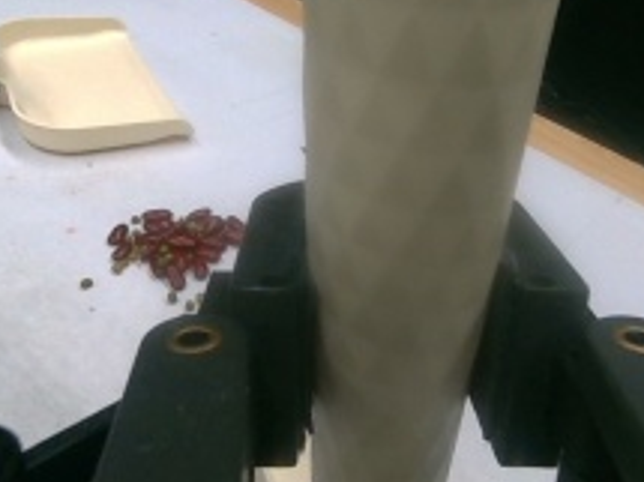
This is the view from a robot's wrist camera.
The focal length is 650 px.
Q1. What's the range from the camera to the spot at x=19, y=241? [centimeters]
A1. Approximately 32.6 centimetres

Q2. distance camera the spot at x=363, y=372
[centimeters]
A2. Approximately 8.2 centimetres

Q3. Can you estimate how far the spot at x=19, y=241 is from the spot at x=363, y=372? [centimeters]
A3. Approximately 29.0 centimetres

Q4. whats closer to the camera the spot at x=67, y=43 or the spot at x=369, y=324
A4. The spot at x=369, y=324

Q5. How far from the camera would you say the spot at x=262, y=351 is? [centimeters]
A5. Approximately 7.8 centimetres

Q6. Tell me the distance between the camera and the spot at x=426, y=235. [centimeters]
A6. Approximately 7.0 centimetres

Q7. Say how far the spot at x=426, y=235 is from the spot at x=369, y=324. [centimeters]
A7. Approximately 1.4 centimetres

